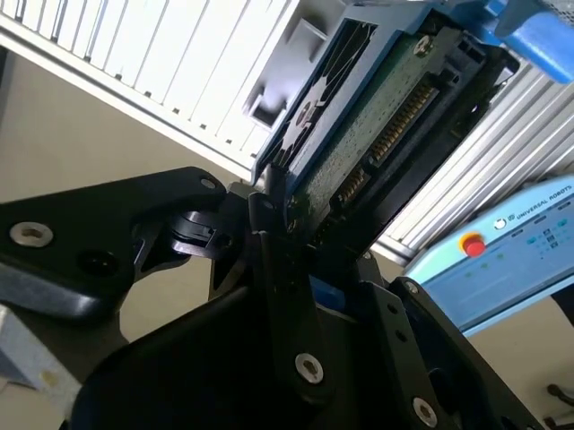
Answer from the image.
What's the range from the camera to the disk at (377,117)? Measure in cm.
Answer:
10.8 cm.
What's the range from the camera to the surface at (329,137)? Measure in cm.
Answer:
13.0 cm.
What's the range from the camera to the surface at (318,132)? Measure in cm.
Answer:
13.9 cm.
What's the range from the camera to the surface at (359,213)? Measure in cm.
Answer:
11.0 cm.
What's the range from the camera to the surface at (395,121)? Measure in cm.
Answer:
10.2 cm.
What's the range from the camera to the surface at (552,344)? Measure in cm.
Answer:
189.5 cm.
